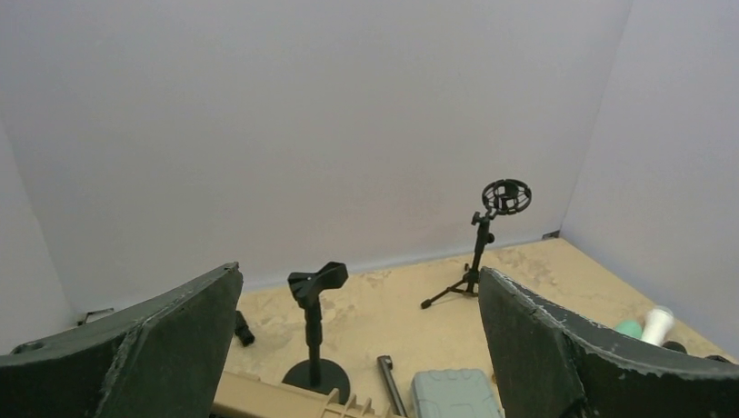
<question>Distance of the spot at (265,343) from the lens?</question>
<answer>0.703 meters.</answer>
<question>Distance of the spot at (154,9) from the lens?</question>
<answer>0.580 meters.</answer>
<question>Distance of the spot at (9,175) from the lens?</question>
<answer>0.598 meters.</answer>
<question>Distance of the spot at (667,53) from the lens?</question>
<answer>0.805 meters.</answer>
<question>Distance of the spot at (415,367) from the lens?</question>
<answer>0.670 meters.</answer>
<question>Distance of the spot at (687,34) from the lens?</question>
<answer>0.767 meters.</answer>
